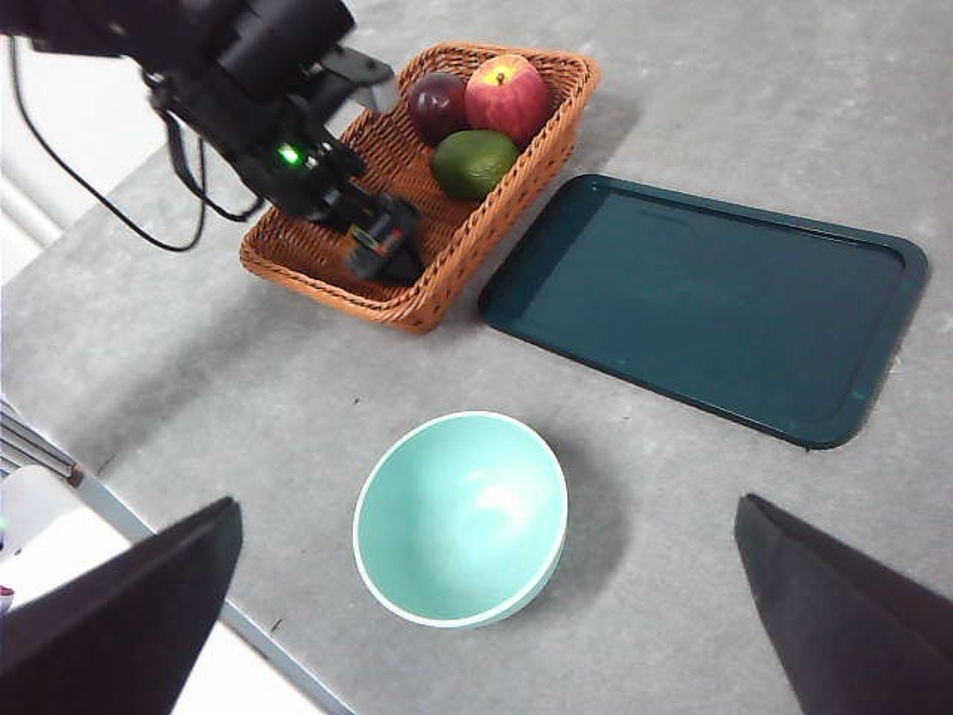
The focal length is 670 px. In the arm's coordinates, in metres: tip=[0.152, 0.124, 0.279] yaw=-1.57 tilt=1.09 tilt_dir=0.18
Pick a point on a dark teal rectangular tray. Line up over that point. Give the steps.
Dark teal rectangular tray: pixel (702, 304)
Spot straight below the gripper: below the image
Offset right in the image: about 0.067 m
Offset up in the image: about 0.259 m
Image right, in the arm's axes = (cos(yaw), sin(yaw)) = (cos(-1.57), sin(-1.57)) = (0.001, -1.000)
Image up, in the arm's axes = (-sin(yaw), cos(yaw)) = (1.000, 0.001)
Move = offset right * image right + offset up * image up = 0.067 * (0.001, -1.000) + 0.259 * (1.000, 0.001) = (0.259, -0.067) m
Target = tip + move = (0.152, 0.124) + (0.259, -0.067) = (0.411, 0.057) m
Distance to move = sqrt(0.259^2 + (-0.067)^2) = 0.268 m
Lined up already (within 0.02 m)? 0.268 >= 0.02, so no
